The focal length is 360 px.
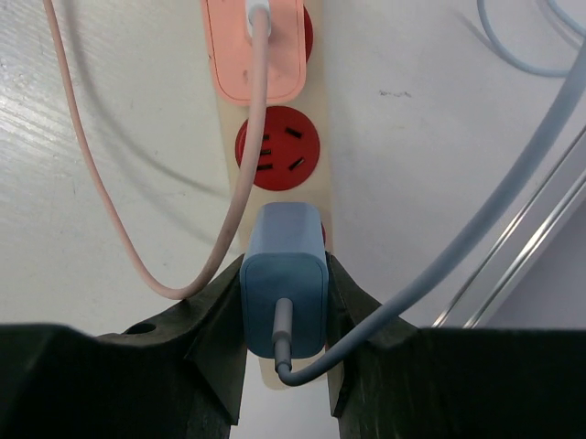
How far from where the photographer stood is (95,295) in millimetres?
193

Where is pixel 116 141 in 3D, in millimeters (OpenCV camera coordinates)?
(-86, -36, 167)

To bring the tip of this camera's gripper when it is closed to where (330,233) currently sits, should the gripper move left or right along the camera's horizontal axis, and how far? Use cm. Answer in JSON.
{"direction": "right", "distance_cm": 2.0}

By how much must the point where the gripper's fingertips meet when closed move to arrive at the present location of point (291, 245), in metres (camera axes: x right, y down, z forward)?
(0.003, -0.010, -0.038)

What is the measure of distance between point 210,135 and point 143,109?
0.032 m

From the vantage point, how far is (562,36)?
0.198m

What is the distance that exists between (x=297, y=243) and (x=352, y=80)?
4.22 inches

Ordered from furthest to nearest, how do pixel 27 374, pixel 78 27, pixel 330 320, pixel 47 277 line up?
pixel 47 277, pixel 78 27, pixel 330 320, pixel 27 374

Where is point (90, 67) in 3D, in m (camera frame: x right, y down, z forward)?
(-0.091, -0.065, 0.155)

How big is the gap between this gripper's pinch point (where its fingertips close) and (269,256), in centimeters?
4.4

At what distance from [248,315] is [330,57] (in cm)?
13.9

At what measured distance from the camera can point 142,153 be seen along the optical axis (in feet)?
0.564

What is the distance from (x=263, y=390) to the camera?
0.076 metres

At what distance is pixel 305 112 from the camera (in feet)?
0.500

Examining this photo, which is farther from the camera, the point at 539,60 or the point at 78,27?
the point at 539,60

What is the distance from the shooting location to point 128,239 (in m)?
0.185

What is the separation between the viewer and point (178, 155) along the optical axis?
0.176 meters

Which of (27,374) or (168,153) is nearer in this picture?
(27,374)

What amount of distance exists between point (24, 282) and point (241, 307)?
15.8 centimetres

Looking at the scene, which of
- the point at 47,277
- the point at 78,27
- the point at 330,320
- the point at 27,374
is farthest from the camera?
the point at 47,277

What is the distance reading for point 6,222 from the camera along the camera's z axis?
0.557ft

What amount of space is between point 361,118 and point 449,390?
0.173 metres

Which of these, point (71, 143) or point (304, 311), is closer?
point (304, 311)

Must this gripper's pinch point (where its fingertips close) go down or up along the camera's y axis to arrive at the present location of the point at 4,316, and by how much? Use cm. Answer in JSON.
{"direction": "down", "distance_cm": 3.3}

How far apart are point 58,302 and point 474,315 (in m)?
0.281

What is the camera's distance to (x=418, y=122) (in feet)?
0.648

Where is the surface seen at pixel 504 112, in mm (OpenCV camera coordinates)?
(119, -61, 207)
